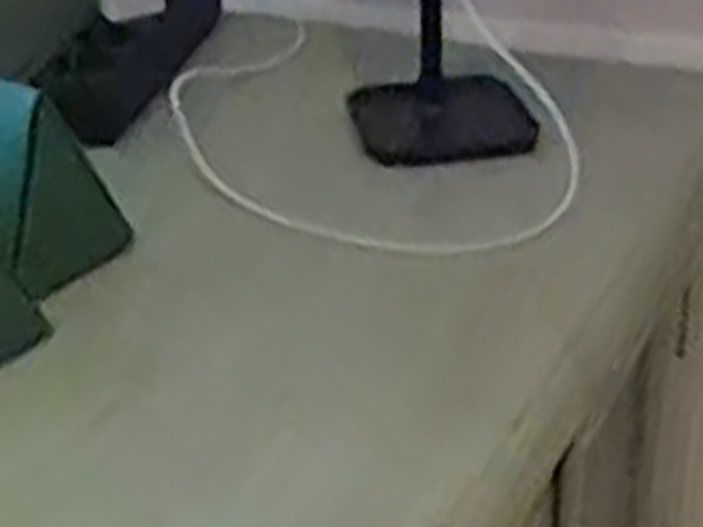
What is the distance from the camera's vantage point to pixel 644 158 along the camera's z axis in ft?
3.42

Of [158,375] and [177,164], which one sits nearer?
[158,375]

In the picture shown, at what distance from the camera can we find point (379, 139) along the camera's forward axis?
2.785 feet

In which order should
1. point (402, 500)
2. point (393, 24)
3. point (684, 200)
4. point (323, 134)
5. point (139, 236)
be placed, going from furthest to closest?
point (684, 200), point (393, 24), point (323, 134), point (139, 236), point (402, 500)

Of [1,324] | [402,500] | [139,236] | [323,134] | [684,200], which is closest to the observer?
[402,500]

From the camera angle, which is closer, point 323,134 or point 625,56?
point 323,134

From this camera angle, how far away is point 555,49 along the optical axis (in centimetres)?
98.2

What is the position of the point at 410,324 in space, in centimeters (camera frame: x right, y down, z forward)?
(2.4, 2.5, 61.4)

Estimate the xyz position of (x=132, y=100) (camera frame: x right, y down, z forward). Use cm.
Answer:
(-11.9, -8.9, 80.9)

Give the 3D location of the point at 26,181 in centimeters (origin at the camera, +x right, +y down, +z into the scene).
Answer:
(-14.4, -3.6, 65.5)

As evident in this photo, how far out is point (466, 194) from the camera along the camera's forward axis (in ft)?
2.49

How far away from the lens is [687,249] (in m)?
1.12

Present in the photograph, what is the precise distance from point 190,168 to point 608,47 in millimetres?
357

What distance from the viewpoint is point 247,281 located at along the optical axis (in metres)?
0.67

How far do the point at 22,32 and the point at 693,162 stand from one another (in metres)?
0.46

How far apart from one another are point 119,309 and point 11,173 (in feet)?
0.25

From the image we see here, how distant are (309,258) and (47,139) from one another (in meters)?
0.13

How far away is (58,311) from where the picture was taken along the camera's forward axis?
2.125ft

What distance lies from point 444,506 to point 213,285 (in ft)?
0.59

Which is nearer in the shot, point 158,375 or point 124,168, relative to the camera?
point 158,375

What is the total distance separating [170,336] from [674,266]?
1.960 ft

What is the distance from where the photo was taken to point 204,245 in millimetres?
698

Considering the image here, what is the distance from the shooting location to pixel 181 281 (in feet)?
2.22
